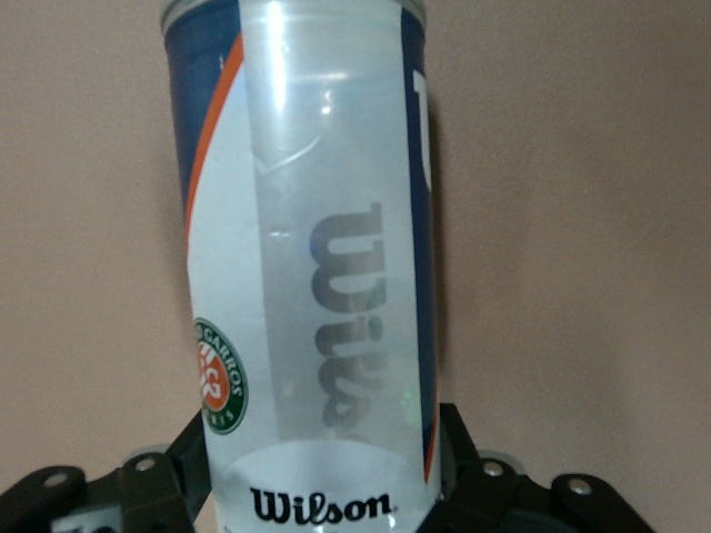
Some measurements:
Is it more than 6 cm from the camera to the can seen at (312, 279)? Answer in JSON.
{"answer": true}
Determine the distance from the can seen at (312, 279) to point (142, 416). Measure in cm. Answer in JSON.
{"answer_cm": 13.3}
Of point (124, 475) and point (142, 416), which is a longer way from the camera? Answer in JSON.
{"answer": "point (142, 416)"}
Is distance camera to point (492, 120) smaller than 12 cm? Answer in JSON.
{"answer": false}
